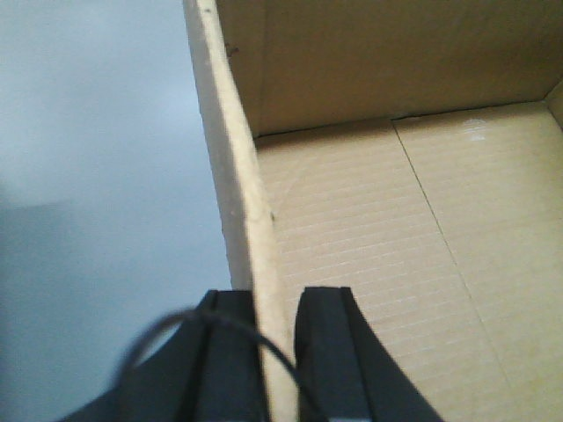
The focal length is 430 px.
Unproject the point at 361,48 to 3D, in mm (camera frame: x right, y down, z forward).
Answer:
(60, -95, 290)

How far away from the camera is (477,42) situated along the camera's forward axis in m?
0.313

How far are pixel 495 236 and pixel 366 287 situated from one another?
11.8 centimetres

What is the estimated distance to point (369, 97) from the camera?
0.325 meters

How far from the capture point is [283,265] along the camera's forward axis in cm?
31.7

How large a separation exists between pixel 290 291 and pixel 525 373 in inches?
6.27

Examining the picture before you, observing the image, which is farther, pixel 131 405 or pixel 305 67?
pixel 305 67

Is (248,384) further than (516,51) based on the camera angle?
No

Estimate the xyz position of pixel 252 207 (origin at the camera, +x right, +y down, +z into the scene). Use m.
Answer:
(-0.005, 0.004, 0.105)

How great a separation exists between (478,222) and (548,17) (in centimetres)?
15.3

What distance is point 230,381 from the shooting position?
0.078 m

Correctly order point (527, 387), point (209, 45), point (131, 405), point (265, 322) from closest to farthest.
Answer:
point (131, 405) → point (265, 322) → point (209, 45) → point (527, 387)

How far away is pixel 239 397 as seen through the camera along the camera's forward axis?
2.91 inches

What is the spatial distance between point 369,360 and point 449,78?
30.7 centimetres

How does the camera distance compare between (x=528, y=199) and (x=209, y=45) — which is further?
(x=528, y=199)

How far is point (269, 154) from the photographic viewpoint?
1.166 ft

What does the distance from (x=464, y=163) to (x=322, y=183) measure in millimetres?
115

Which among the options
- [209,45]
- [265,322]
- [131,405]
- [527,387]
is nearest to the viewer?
[131,405]

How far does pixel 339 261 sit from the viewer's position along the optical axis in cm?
29.6

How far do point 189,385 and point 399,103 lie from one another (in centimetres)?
30.7

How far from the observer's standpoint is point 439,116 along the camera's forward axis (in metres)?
0.360

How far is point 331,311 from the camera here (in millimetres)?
94

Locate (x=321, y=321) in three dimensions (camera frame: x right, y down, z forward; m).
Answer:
(0.010, 0.027, 0.091)
